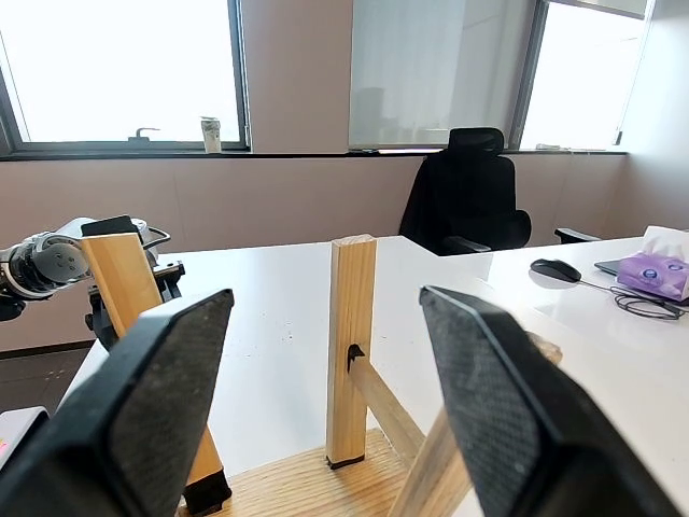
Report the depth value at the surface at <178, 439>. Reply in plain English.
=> 72 millimeters from the camera.
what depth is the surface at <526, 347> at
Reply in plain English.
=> About 65 millimeters from the camera.
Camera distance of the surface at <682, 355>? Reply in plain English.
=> About 497 millimeters from the camera.
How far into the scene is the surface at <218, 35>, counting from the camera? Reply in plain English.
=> Somewhere near 1335 millimeters.
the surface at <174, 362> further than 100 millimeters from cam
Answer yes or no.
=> no
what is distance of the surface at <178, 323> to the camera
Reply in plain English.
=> Looks like 73 millimeters.
